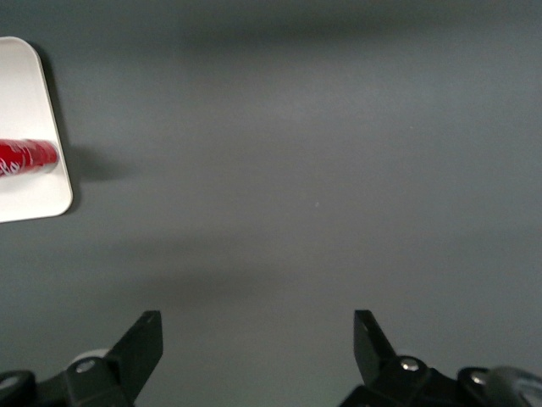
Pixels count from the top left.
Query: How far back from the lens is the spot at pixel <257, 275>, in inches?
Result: approximately 22.2 in
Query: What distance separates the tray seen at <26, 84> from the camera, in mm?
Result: approximately 489 mm
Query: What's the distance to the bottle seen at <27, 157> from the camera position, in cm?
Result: approximately 44.4 cm
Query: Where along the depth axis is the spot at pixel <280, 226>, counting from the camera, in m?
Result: approximately 0.550 m
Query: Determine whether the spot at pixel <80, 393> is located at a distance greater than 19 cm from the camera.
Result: nope
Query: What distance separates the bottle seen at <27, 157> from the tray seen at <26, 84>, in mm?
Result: approximately 130 mm
